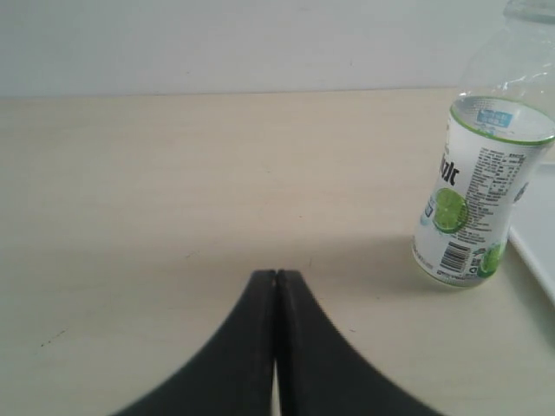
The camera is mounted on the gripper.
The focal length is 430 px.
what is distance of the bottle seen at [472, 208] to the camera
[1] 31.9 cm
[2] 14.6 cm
[1] 31.9 cm

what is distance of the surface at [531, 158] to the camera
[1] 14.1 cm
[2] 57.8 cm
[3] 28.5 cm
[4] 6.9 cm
[3] 28.5 cm

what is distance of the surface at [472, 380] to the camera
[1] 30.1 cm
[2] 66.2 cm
[1] 30.1 cm

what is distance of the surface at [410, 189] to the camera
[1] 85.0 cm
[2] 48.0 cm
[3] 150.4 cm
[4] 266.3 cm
[2] 48.0 cm

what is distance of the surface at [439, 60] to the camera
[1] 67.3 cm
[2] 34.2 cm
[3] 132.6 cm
[1] 67.3 cm

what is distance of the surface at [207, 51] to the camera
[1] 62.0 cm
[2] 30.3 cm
[1] 62.0 cm

